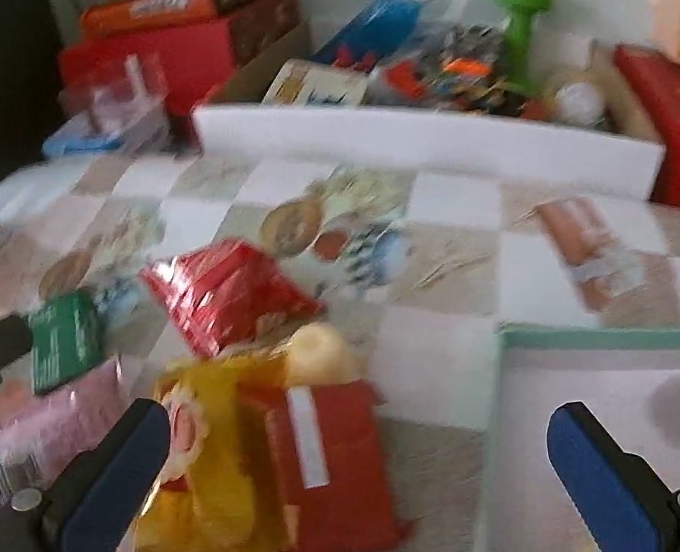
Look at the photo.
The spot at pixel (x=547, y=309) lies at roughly 9.4 inches from the camera.
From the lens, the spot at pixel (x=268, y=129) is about 14.8 inches away.
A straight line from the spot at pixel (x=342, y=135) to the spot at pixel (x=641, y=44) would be 18.3 inches long.
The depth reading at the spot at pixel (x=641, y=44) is 18.3 inches.
